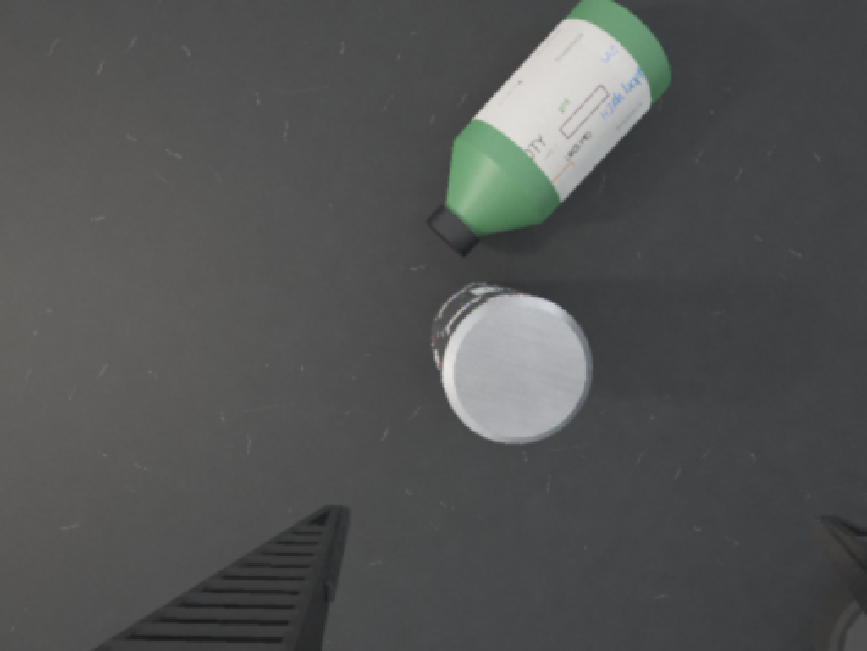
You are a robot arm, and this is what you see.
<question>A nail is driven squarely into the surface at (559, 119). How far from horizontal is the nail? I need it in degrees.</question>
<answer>about 89 deg</answer>
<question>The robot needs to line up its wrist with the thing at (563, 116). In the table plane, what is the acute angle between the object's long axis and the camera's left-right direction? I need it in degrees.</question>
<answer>about 47 deg</answer>
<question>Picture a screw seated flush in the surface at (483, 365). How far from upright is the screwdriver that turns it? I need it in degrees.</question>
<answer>about 0 deg</answer>
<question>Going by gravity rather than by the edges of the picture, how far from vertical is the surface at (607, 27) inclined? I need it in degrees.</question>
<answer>about 66 deg</answer>
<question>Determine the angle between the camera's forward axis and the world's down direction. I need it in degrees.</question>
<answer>about 7 deg</answer>
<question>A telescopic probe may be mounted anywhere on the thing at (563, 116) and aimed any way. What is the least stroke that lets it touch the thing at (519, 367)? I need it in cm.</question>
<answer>about 2cm</answer>
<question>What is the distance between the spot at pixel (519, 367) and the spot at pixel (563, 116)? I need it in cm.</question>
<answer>about 13cm</answer>
